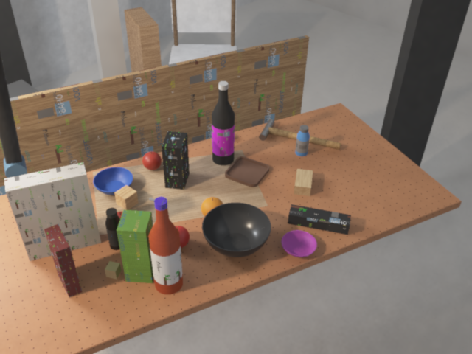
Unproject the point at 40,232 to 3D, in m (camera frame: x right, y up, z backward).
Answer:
(-0.531, -0.151, -1.425)

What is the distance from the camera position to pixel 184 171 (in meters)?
1.683

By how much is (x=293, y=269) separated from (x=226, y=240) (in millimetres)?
214

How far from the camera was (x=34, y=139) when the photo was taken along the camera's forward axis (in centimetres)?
193.9

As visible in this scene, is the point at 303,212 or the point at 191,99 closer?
the point at 303,212

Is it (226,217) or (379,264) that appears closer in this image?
(226,217)

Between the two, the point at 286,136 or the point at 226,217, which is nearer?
the point at 226,217

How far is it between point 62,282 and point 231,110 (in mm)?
740

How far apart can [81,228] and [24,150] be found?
2.099 ft

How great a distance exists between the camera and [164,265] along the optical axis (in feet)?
4.325

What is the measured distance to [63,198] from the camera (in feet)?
4.538

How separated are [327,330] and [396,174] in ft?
2.996

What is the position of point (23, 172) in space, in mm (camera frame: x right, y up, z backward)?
(-604, 14, -1490)

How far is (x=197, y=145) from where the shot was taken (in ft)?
6.263

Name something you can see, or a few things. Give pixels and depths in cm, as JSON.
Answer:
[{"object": "box", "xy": [52, 207], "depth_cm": 139.0}, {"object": "bowl", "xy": [112, 180], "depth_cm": 174.1}]

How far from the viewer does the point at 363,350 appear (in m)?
2.293

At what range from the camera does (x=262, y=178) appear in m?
1.763

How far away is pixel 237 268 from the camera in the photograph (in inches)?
57.75
